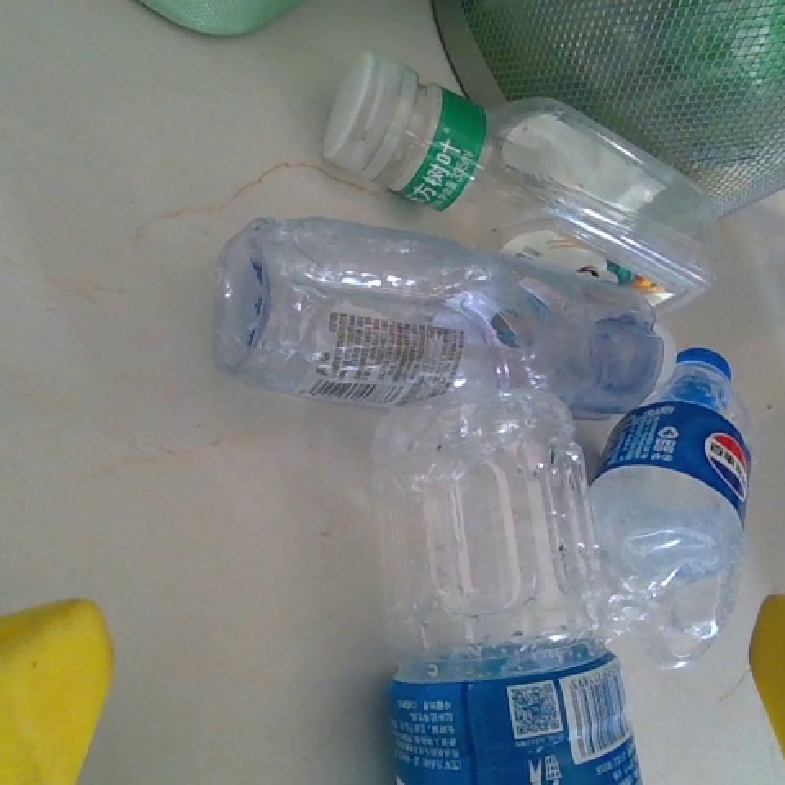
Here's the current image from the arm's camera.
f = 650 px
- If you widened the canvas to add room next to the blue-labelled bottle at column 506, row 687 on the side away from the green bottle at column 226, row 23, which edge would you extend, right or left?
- right
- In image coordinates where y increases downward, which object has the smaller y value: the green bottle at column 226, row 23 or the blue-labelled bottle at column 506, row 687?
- the green bottle
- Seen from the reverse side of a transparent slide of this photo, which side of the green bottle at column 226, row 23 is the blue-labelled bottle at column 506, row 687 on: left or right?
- left
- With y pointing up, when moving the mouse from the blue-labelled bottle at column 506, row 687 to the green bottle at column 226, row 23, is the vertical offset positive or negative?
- positive
